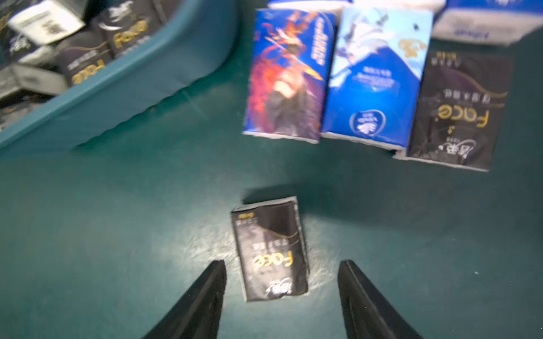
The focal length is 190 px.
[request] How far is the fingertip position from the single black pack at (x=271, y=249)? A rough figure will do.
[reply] 4 centimeters
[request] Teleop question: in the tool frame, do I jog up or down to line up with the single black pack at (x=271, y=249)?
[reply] down
